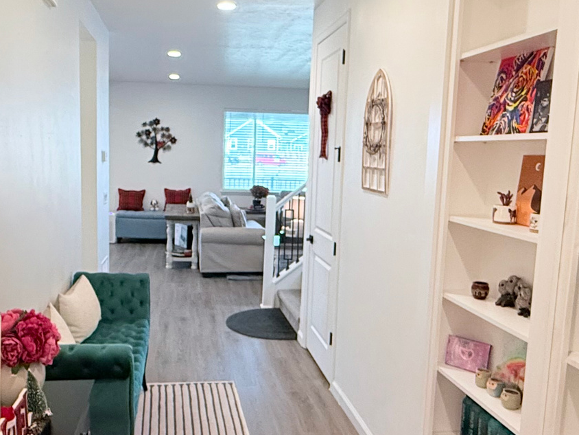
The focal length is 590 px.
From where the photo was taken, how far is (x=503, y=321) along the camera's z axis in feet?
6.44

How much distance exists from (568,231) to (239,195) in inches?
332

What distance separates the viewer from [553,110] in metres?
1.67

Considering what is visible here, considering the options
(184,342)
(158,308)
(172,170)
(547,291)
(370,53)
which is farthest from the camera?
(172,170)

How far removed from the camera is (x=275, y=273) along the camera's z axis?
5.83 m

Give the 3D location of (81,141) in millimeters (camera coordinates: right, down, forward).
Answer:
(-1471, -526, 4022)

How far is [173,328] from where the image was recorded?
486 centimetres

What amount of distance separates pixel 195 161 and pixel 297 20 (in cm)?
531

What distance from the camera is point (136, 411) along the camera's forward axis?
304 cm

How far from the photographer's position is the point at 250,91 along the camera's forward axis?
9.85 metres

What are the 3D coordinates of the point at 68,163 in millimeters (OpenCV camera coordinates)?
(-1292, -308, 3320)

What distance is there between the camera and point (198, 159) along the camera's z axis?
976 cm

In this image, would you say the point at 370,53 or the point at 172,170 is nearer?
the point at 370,53

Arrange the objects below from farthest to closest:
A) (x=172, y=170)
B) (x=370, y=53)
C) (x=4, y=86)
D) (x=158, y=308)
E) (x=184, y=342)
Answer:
(x=172, y=170) > (x=158, y=308) > (x=184, y=342) > (x=370, y=53) > (x=4, y=86)

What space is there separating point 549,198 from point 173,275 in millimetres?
5610

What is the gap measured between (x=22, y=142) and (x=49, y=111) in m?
0.53

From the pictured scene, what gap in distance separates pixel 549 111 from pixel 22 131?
191cm

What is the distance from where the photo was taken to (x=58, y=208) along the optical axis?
306 centimetres

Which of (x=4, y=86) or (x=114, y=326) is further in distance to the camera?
(x=114, y=326)

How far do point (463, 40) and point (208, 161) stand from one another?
7.84m

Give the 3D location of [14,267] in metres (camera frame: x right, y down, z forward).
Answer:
(-1.09, 0.20, 2.24)

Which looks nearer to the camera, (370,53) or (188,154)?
(370,53)

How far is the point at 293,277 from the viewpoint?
5580mm
